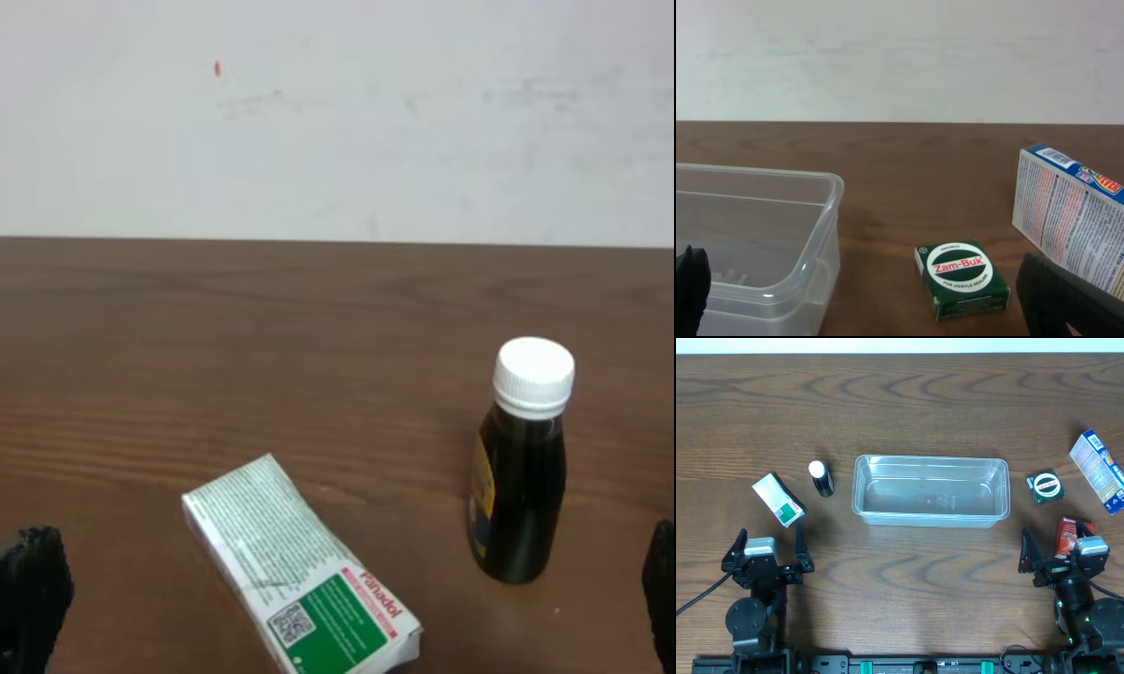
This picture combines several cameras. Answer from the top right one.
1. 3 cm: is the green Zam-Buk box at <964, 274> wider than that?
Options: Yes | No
Yes
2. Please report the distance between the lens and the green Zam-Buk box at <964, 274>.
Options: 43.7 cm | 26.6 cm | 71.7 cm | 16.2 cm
26.6 cm
